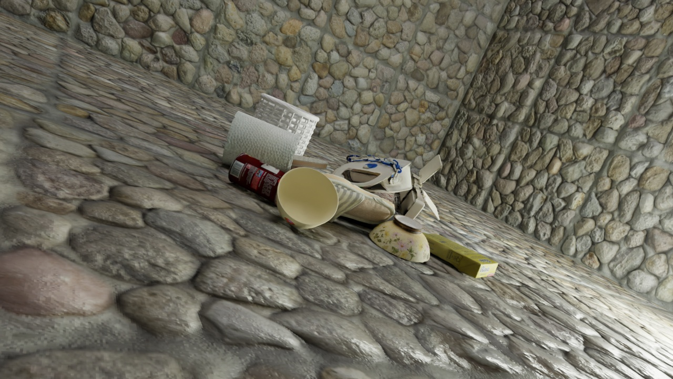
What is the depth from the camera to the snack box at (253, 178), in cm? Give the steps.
Edges: (230, 164), (277, 187)
True span across the view ≈ 10.8 cm
Span in the image = √((277 − 230)² + (187 − 164)²) = 52 px
Focal length ≈ 480 px
Depth = focal length × true span / span in the image = 480 × 10.8 / 52 = 99.7 cm
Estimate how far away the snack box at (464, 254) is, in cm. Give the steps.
Edges: (423, 234), (497, 267)
True span across the view ≈ 20.1 cm
Span in the image = √((497 − 423)² + (267 − 234)²) = 81 px
Depth = focal length × true span / span in the image = 480 × 20.1 / 81 = 119.1 cm
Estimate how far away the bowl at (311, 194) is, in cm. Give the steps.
Edges: (275, 199), (338, 198)
True span across the view ≈ 11.9 cm
Span in the image = √((338 − 275)² + (199 − 198)²) = 63 px
Depth = focal length × true span / span in the image = 480 × 11.9 / 63 = 90.7 cm
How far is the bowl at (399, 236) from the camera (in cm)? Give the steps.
Edges: (371, 230), (429, 259)
True span across the view ≈ 14.4 cm
Span in the image = √((429 − 371)² + (259 − 230)²) = 65 px
Depth = focal length × true span / span in the image = 480 × 14.4 / 65 = 106.3 cm
